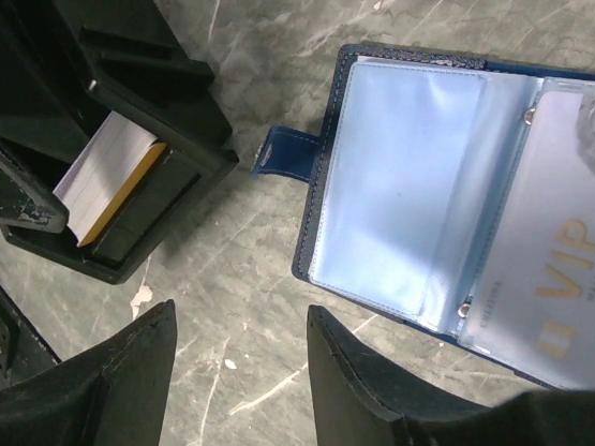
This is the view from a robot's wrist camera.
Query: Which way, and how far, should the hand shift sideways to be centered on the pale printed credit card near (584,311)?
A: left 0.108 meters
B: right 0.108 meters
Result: B: right 0.108 meters
